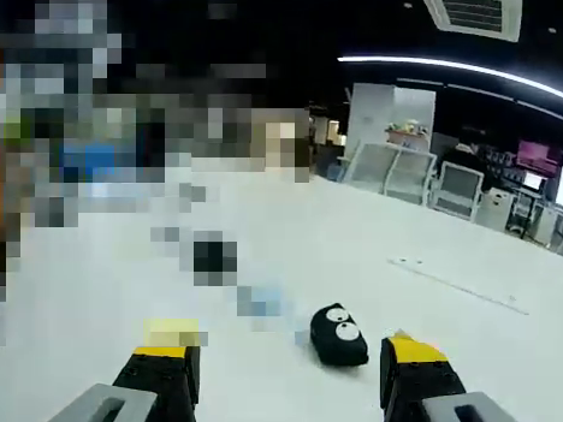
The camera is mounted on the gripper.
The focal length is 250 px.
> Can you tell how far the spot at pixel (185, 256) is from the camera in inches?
14.5
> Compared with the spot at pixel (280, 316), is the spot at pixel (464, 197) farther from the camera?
yes
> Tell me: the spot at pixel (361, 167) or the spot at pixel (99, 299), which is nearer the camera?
spot at pixel (99, 299)
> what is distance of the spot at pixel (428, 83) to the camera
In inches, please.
157.0
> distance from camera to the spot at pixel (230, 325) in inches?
9.5
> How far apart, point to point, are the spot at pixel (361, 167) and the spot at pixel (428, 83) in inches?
162.1
